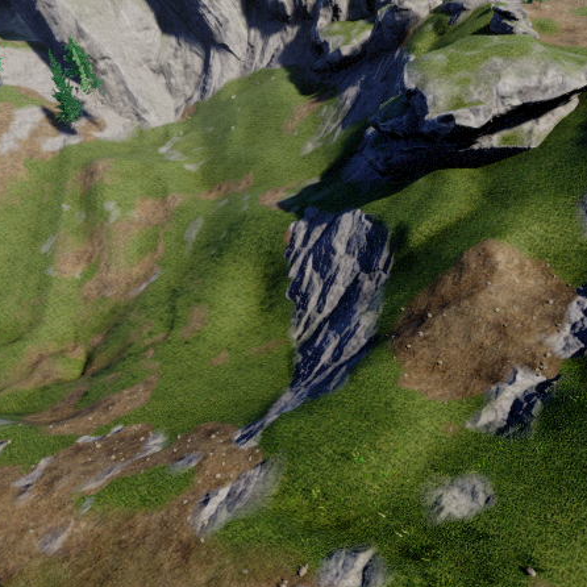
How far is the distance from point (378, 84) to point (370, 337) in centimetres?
3552

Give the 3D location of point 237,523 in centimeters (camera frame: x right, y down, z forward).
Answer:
(-244, 999, 1722)

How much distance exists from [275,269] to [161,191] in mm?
24390

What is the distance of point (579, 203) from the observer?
1022 inches

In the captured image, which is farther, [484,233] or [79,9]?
[79,9]

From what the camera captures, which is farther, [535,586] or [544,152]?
[544,152]

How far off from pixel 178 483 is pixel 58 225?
44632mm

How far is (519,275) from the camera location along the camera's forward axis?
2499 cm

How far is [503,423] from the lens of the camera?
18.8 m

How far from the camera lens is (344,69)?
6141 centimetres

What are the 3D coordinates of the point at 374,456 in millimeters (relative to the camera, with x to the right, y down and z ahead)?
(3635, 7430, 18832)

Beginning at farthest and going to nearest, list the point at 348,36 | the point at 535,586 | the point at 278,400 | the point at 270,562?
the point at 348,36, the point at 278,400, the point at 270,562, the point at 535,586

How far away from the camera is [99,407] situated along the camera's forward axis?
30.0 m

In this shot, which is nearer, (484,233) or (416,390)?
(416,390)

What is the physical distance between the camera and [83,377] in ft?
124

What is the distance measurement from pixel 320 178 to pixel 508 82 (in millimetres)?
22134

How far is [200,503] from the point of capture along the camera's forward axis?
732 inches

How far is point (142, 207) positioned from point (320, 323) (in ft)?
108

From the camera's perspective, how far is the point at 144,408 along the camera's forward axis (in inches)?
1142

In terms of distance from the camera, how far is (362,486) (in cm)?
1809

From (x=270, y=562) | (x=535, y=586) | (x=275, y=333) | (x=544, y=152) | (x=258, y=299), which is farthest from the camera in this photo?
(x=258, y=299)

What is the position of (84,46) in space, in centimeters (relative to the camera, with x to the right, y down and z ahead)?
(-3265, -3800, 6727)

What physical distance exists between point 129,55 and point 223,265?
1891 inches
